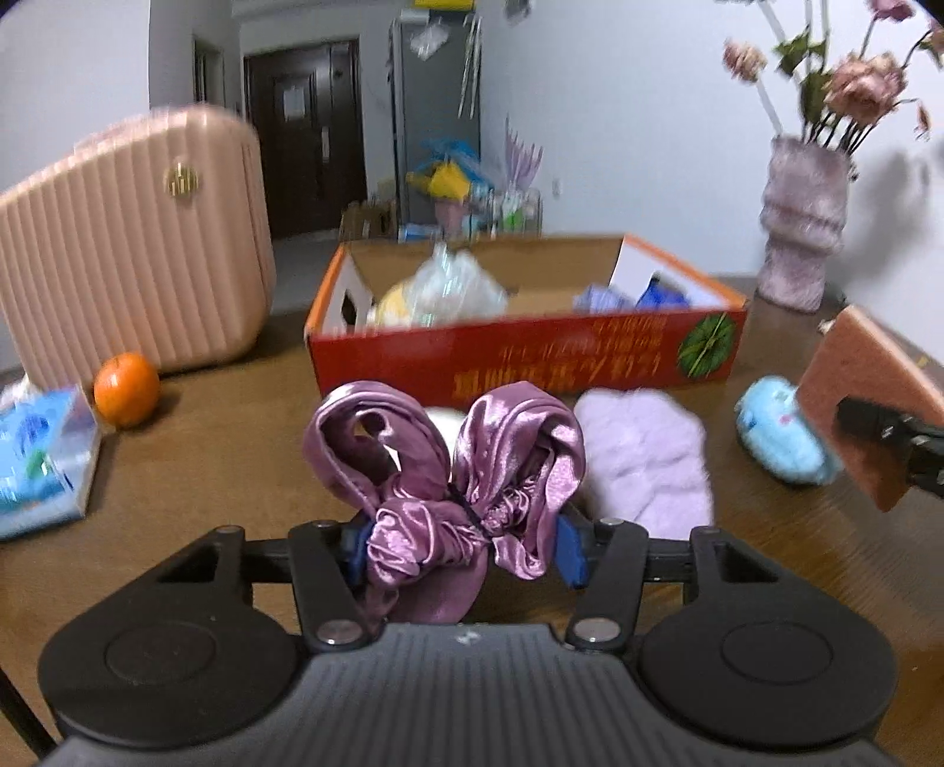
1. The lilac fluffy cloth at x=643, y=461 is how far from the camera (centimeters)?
18.8 cm
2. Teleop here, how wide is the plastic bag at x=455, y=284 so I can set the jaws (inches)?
2.2 in
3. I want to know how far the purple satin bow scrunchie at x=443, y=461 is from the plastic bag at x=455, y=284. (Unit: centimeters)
15.8 cm
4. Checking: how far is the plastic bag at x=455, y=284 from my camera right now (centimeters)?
26.1 cm
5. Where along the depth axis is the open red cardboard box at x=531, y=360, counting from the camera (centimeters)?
29.2 cm
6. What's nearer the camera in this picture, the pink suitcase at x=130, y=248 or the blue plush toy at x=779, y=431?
the blue plush toy
